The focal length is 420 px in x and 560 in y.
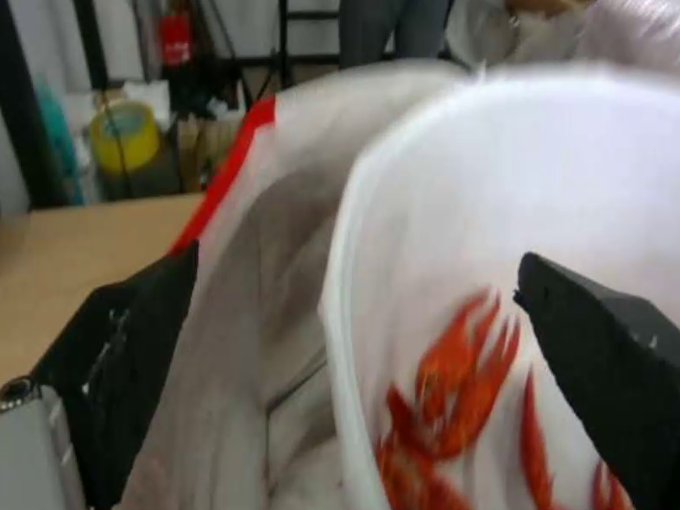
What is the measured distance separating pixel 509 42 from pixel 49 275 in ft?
5.543

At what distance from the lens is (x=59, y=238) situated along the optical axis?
508mm

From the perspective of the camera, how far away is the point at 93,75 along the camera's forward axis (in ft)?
3.340

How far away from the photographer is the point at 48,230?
0.512 meters

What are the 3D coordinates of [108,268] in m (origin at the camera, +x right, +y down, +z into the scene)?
(-0.275, 0.012, 0.485)

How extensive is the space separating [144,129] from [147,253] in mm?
393

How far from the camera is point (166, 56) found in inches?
81.37

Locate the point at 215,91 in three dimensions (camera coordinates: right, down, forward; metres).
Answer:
(-0.580, -0.572, 1.939)

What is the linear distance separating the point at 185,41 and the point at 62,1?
46.31 inches

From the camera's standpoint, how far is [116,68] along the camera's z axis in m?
1.470

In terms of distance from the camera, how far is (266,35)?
8.533 feet

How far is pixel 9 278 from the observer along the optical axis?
46.0cm

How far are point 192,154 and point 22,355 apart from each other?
3.989 feet

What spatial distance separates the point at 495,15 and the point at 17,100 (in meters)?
1.662

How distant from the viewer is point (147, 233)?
52.9 cm

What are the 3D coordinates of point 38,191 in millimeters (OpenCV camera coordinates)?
(-481, -77, 647)

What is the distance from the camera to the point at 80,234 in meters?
0.516

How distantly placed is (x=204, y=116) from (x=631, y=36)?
5.671 feet
